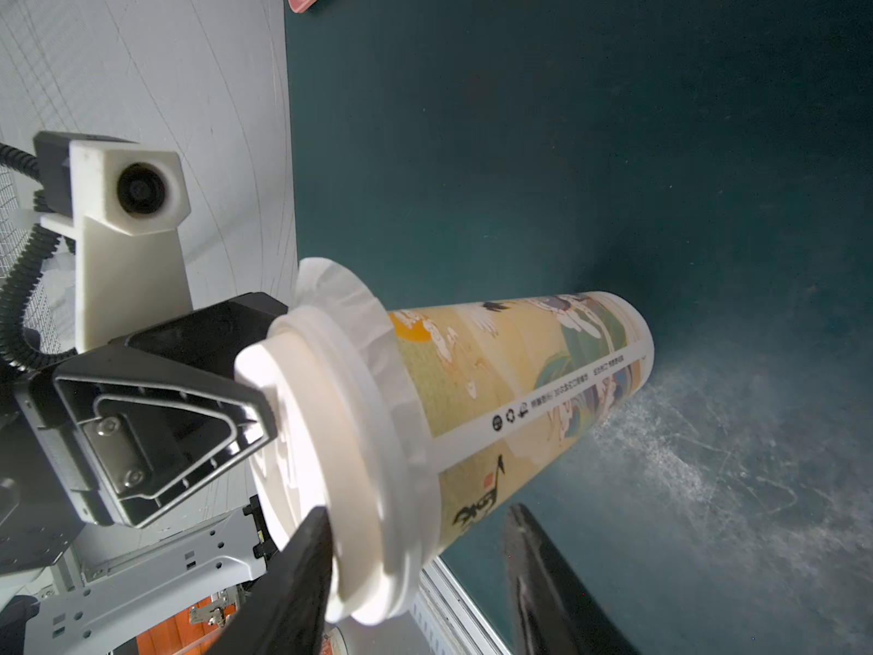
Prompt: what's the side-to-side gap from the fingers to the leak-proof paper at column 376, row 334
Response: Left: 9 mm

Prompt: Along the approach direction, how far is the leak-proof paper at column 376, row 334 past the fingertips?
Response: 25 mm

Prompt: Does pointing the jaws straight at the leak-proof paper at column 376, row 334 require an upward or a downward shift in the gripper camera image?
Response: Up

